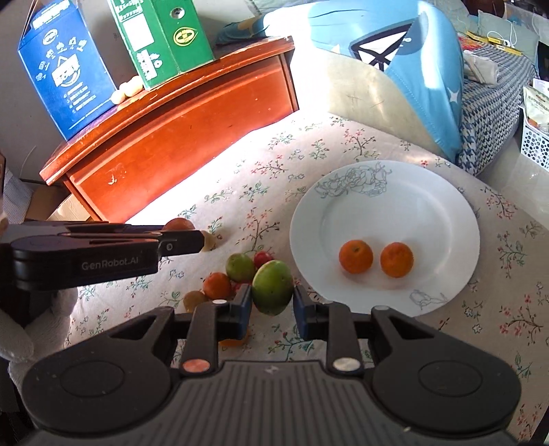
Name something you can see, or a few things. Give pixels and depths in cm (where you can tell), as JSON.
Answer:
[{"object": "red-brown wooden cabinet", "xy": [178, 130], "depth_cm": 38.3}, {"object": "kiwi", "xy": [194, 300]}, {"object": "green fruit", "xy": [273, 287], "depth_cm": 13.7}, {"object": "blue box", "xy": [69, 69]}, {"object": "white plate", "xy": [412, 213], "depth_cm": 24.8}, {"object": "green box", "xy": [165, 38], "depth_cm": 26.6}]

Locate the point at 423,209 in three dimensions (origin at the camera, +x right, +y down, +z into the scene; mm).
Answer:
(169, -24, 245)

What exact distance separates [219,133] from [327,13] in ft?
0.918

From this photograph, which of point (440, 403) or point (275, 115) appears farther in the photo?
point (275, 115)

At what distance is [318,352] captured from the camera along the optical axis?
0.634ft

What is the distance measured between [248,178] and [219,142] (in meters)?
0.117

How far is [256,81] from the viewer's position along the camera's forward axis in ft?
1.329

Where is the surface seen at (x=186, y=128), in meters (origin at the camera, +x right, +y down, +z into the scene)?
(-0.141, -0.170, 0.388)

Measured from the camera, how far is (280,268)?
14.3cm

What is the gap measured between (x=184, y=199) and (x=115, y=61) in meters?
0.305

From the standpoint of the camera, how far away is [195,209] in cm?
36.5

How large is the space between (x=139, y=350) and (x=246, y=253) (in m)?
0.227

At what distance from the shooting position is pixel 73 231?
152mm

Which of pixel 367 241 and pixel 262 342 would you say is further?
pixel 367 241

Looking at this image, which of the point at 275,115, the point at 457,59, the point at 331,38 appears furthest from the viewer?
the point at 275,115

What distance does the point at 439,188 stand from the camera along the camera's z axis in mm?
246

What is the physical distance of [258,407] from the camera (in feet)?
0.142

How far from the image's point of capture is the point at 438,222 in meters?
0.228
